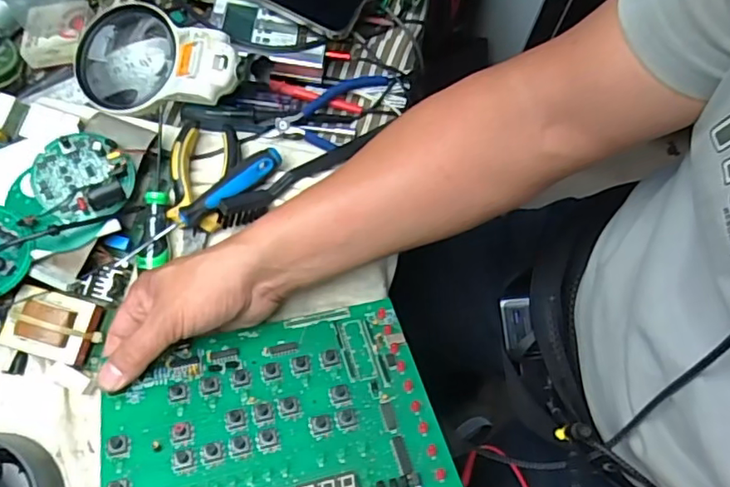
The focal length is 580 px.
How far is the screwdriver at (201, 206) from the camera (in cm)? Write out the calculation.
Edges: (113, 264), (280, 154)
Actual size across the line of sight: about 15.7 cm
Size in pixels = sqrt((280 - 113)^2 + (264 - 154)^2) = 200 px
Distance = focal length * actual size / size in pixels = 580 * 15.7 / 200 = 45.5 cm
